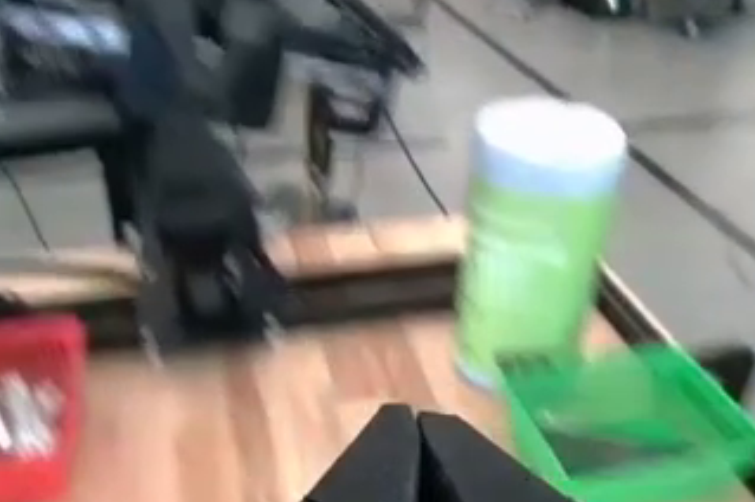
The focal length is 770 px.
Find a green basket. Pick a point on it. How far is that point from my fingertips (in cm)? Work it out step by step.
Where the fingertips would meet: at (417, 435), depth ≈ 10.9 cm
Green basket: at (637, 439), depth ≈ 57.4 cm
Forward = object depth − fingertip depth = 57.4 − 10.9 = 46.5 cm
Right of the fingertips ≈ 21.1 cm
Down from the fingertips ≈ 8.2 cm
Total distance = √(forward² + right² + down²) = √(46.5² + 21.1² + 8.2²) = 51.7 cm
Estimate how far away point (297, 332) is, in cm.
69.8
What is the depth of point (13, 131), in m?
0.93
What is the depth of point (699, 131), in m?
3.31
